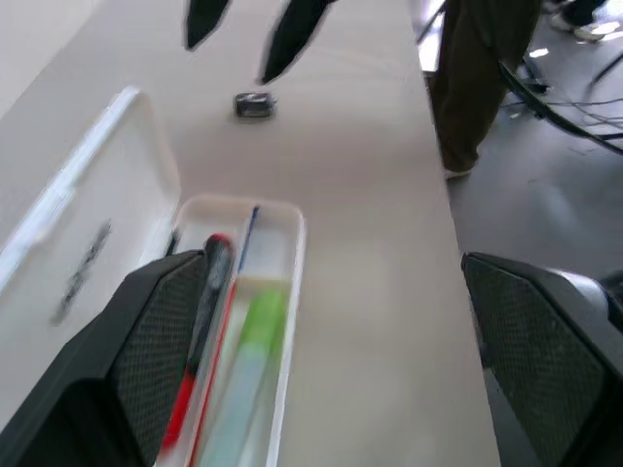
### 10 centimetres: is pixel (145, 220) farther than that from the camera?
yes

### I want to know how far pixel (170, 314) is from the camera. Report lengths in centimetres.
8

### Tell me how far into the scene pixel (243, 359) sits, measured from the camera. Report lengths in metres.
0.21

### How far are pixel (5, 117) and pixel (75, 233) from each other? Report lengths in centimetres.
27

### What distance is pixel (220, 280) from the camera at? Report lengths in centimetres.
24

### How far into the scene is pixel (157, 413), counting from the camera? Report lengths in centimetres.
7

